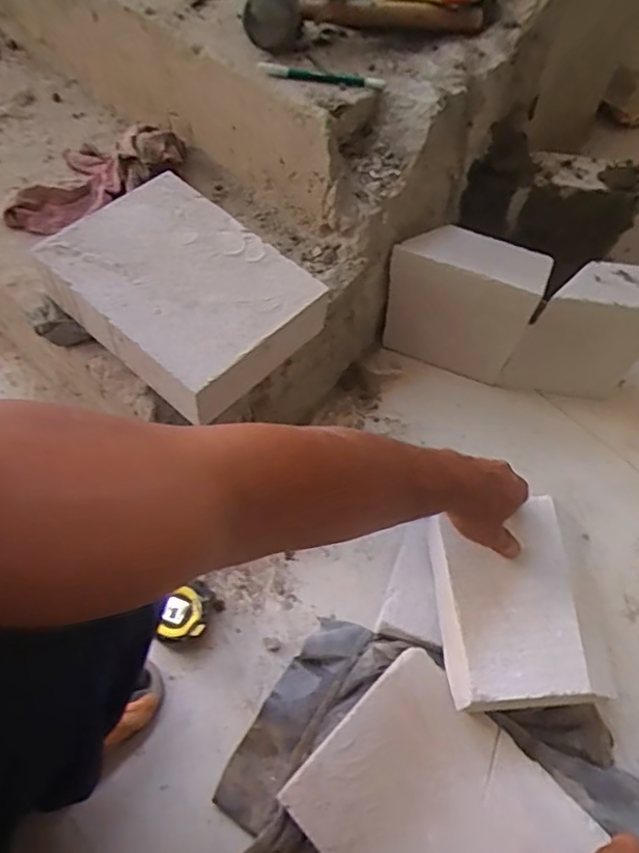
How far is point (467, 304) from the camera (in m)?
0.814
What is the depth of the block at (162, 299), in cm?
67.9
